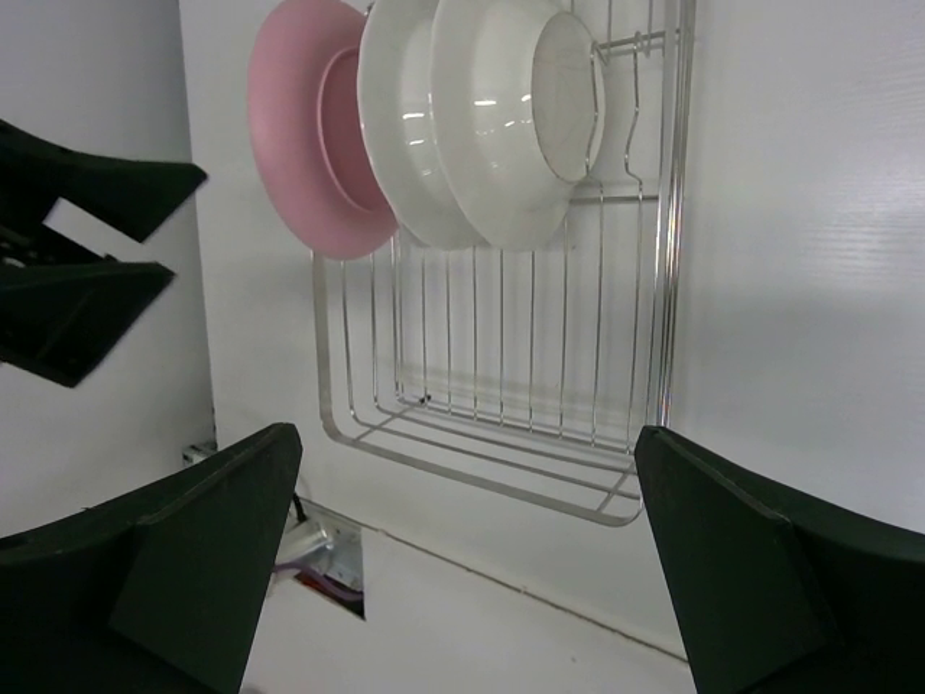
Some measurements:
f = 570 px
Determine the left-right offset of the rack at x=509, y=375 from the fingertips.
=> 39 millimeters to the right
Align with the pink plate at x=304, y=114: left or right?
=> Left
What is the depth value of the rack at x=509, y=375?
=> 524 millimeters
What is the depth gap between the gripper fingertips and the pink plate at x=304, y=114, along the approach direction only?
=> 267 millimeters
